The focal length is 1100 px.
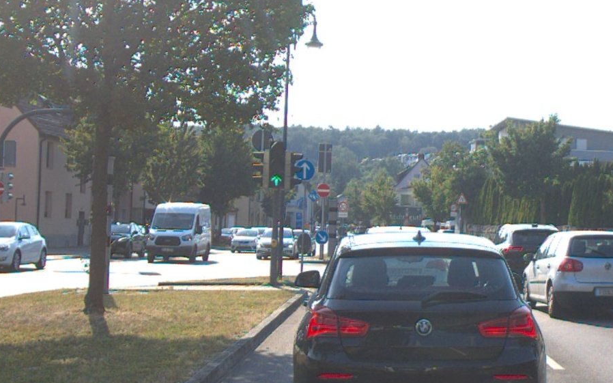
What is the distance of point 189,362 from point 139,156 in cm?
5250

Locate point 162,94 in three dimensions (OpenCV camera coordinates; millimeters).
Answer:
(-1942, -1254, 15189)

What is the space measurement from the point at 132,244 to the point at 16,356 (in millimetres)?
40991

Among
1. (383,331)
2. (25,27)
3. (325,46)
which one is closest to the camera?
(383,331)

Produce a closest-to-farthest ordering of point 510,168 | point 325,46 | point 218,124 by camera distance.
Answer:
point 218,124, point 325,46, point 510,168

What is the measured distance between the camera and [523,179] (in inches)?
2346

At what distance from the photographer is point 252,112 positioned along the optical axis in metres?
15.8

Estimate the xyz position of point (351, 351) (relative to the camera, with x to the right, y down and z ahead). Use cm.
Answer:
(28, 96, 689)

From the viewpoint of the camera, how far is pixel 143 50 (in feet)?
50.9

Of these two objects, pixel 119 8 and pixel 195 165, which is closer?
pixel 119 8

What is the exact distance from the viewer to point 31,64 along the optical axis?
48.0ft

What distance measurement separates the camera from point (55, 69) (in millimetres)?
14711

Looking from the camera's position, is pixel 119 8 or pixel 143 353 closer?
pixel 143 353

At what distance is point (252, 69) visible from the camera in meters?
15.4

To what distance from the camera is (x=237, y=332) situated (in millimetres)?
14251

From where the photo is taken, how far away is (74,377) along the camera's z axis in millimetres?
10056

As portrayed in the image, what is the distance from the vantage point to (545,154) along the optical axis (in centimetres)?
5979

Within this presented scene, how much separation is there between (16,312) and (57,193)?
4800 cm

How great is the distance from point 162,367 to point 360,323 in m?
4.12

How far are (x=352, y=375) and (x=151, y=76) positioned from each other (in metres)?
8.60

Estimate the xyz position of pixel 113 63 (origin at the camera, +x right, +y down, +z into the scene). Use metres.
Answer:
(-2.53, -1.60, 14.80)

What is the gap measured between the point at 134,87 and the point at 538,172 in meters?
46.2

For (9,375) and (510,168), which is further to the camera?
(510,168)
